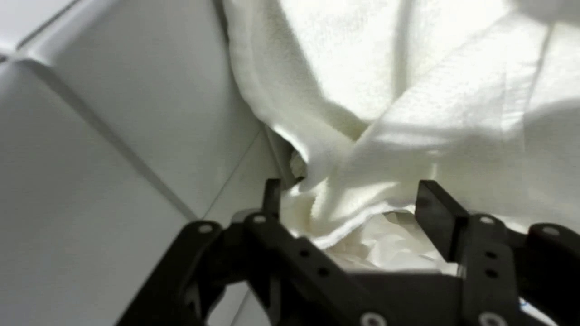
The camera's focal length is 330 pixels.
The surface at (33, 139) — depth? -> Approximately 0.097 metres
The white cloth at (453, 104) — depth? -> Approximately 0.155 metres
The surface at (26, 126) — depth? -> Approximately 0.094 metres
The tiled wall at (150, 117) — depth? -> Approximately 0.132 metres
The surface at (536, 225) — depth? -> Approximately 0.117 metres
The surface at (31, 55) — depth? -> Approximately 0.092 metres
